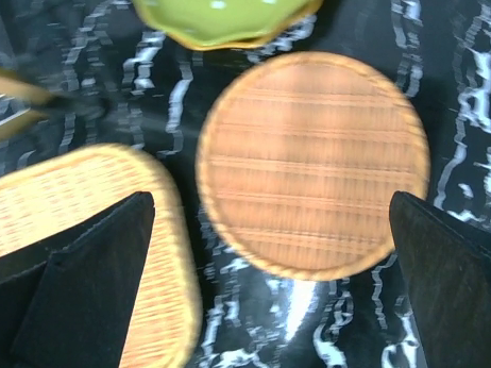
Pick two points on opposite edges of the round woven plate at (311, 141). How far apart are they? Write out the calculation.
Actual span: about 17.7 cm
Edges: (253, 262), (368, 66)
Span in pixels = sqrt((368 - 253)^2 + (262 - 66)^2) = 227 px
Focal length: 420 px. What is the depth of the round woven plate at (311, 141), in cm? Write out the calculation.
Distance = focal length * actual span / span in pixels = 420 * 17.7 / 227 = 32.7 cm
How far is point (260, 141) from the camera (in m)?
0.340
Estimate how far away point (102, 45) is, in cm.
39.1
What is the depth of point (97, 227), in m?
0.107
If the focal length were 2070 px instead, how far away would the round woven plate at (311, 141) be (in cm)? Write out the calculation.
Distance = focal length * actual span / span in pixels = 2070 * 17.7 / 227 = 161.4 cm
